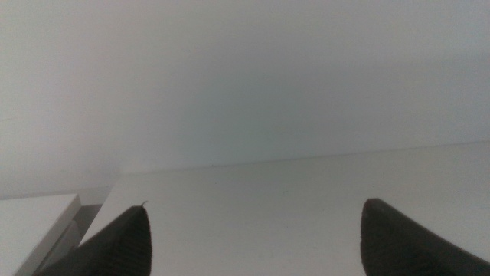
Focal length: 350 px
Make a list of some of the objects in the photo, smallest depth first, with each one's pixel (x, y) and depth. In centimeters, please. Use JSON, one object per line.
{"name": "white cabinet", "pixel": [301, 217], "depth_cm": 48.8}
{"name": "white cabinet", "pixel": [30, 227], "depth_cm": 51.5}

